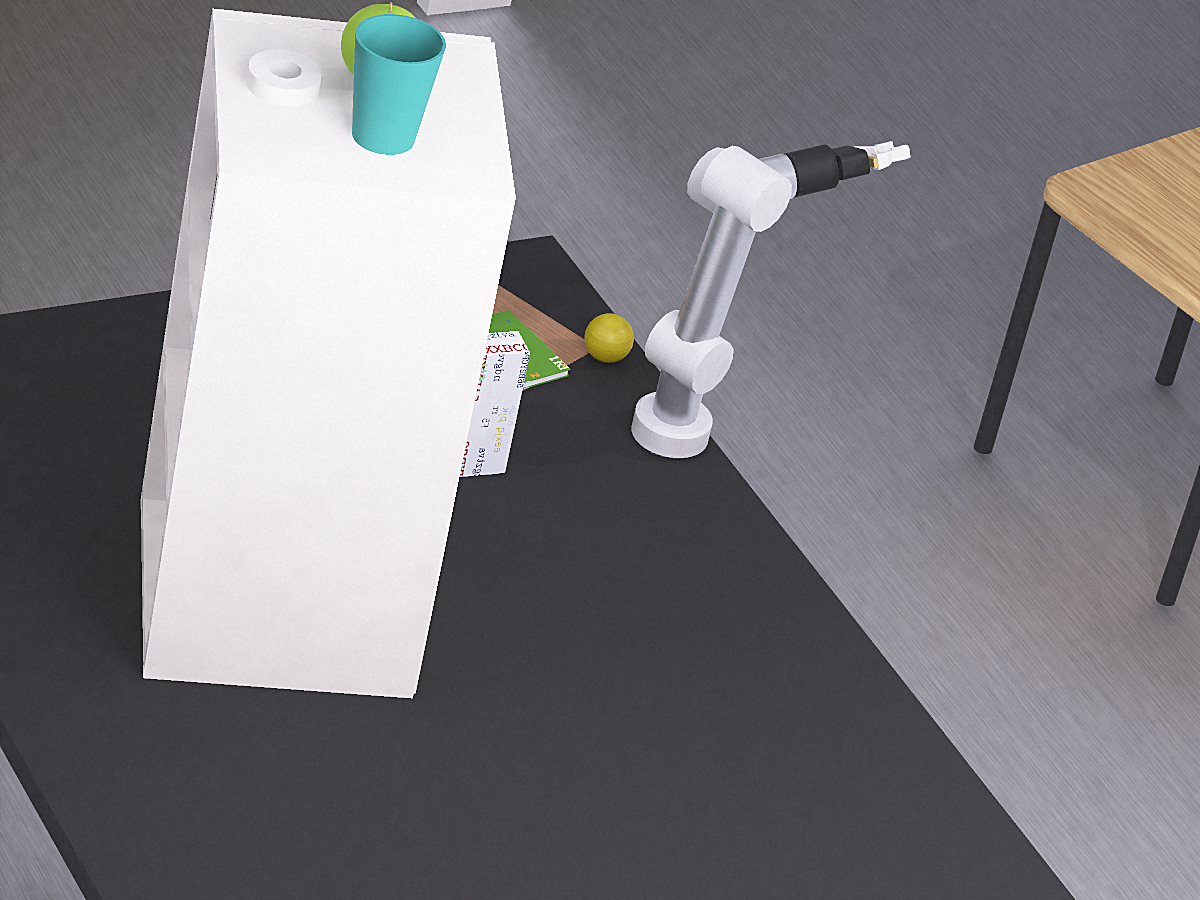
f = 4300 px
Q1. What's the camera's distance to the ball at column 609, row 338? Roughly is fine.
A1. 492 cm

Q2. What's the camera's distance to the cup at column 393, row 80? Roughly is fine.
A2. 402 cm

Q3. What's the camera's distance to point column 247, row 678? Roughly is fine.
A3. 439 cm

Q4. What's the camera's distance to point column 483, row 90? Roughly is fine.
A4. 421 cm

